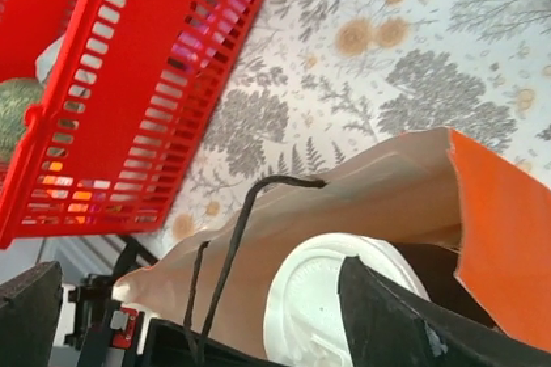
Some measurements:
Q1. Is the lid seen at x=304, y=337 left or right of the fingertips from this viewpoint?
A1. right

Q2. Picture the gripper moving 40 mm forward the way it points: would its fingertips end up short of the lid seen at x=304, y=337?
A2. nope

